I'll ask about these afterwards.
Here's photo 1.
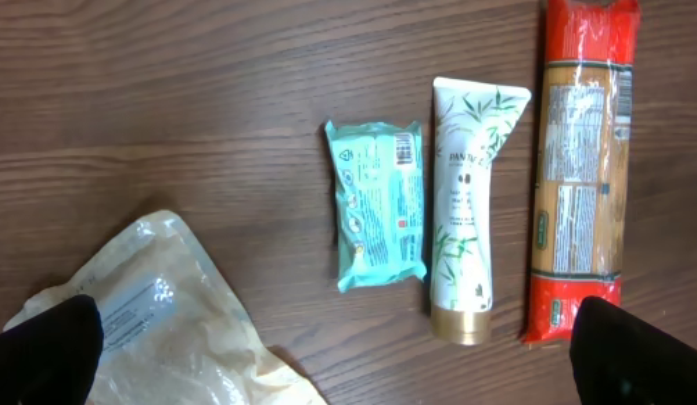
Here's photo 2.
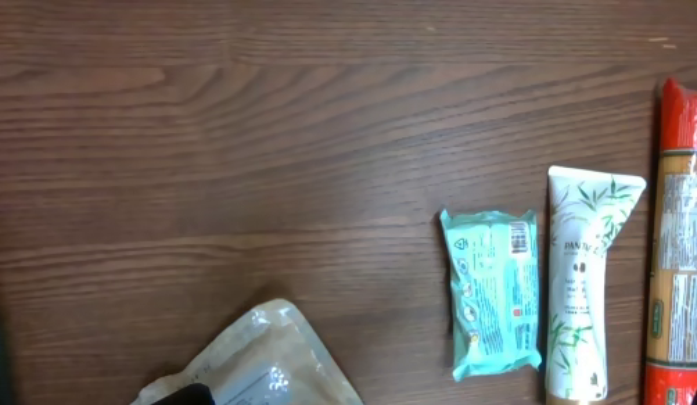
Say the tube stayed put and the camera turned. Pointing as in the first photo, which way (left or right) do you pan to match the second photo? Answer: Left.
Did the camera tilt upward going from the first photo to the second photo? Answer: Yes.
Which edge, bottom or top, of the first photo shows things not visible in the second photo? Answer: Bottom.
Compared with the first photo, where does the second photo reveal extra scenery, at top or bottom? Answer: Top.
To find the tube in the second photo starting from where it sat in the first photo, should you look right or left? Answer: Right.
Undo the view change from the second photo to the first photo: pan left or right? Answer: Left.
